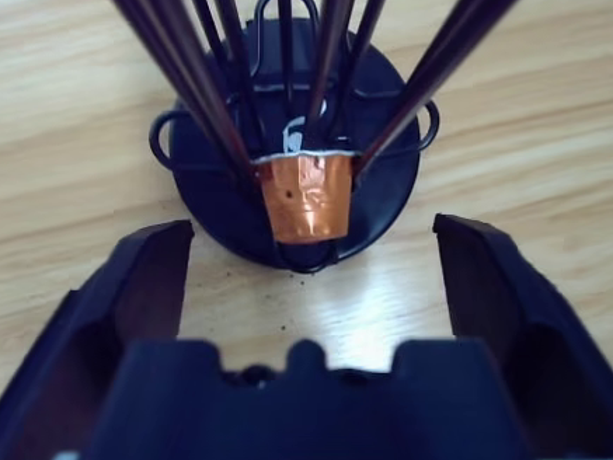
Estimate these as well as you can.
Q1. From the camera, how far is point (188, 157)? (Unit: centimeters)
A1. 18.2 centimeters

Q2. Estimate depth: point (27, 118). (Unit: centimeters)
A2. 18.7 centimeters

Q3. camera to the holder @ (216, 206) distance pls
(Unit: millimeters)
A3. 183 millimeters

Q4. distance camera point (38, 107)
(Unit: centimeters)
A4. 18.8 centimeters

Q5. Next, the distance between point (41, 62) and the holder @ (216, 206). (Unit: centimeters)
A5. 10.3 centimeters

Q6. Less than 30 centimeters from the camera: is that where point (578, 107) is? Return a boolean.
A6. True

